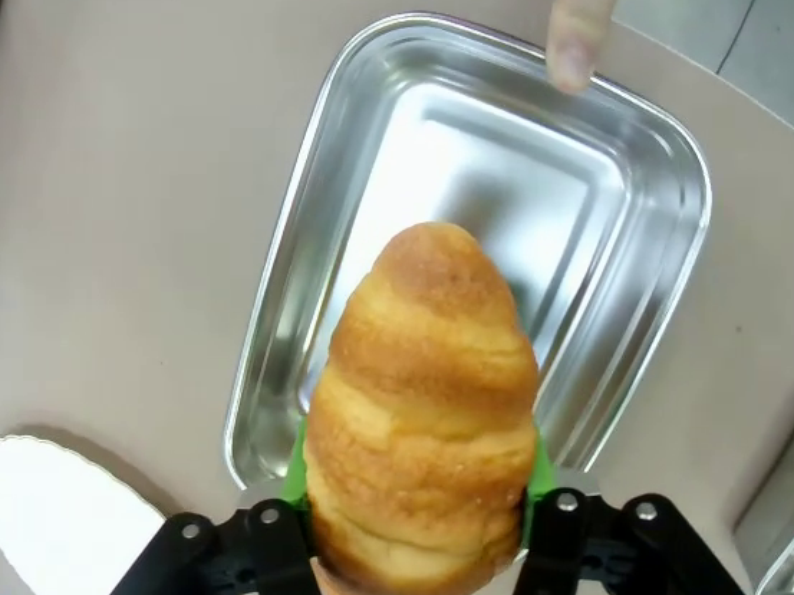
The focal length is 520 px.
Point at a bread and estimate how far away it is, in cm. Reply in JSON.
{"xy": [422, 418], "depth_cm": 9.9}
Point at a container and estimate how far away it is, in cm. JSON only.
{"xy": [620, 303], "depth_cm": 18.1}
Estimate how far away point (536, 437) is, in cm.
11.2
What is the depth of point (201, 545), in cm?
9.1
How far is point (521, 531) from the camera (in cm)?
10.8
